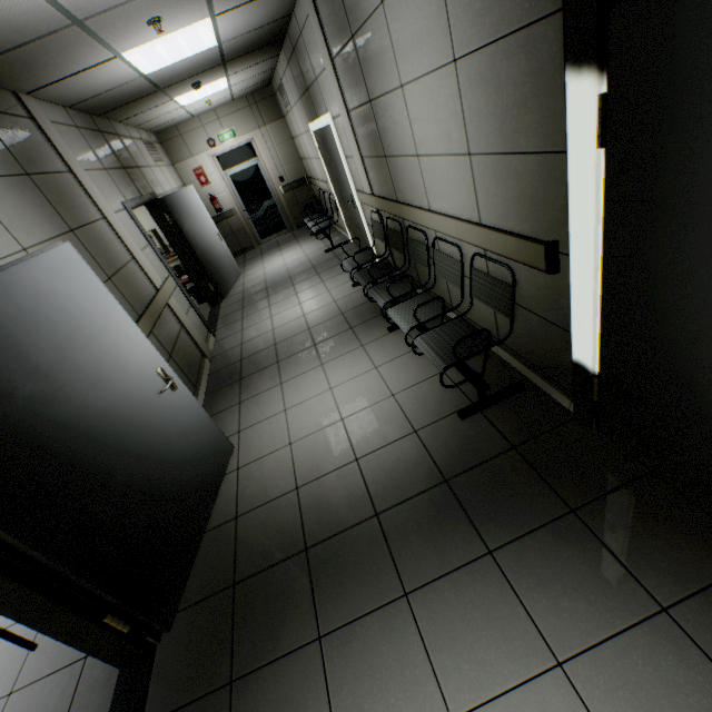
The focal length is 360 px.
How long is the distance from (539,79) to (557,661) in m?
2.47

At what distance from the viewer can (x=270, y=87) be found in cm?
869

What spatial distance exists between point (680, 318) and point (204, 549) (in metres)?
3.04

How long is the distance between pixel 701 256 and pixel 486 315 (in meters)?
1.83

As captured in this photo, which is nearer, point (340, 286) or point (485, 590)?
point (485, 590)

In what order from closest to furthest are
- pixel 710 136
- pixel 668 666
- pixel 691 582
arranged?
pixel 710 136 → pixel 668 666 → pixel 691 582

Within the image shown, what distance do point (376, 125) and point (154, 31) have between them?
222 centimetres

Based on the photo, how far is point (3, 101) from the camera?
123 inches

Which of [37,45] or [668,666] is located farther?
[37,45]

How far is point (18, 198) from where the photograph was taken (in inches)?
108

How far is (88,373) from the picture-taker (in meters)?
2.11

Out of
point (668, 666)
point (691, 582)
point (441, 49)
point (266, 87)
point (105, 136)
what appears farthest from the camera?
point (266, 87)

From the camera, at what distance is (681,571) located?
1.58 metres

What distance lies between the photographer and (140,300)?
391 centimetres

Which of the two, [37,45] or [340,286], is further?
[340,286]

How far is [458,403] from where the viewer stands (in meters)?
2.82

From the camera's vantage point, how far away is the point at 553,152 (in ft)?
5.37

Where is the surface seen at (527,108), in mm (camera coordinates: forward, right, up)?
(1662, 802, 1156)

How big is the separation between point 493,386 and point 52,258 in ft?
10.1

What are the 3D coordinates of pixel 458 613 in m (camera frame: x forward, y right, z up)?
(1.74, 0.50, -1.26)

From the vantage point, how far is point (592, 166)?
144 cm

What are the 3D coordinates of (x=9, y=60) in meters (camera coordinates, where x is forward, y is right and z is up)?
(2.76, -2.69, 2.29)

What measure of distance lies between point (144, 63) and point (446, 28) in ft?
12.5
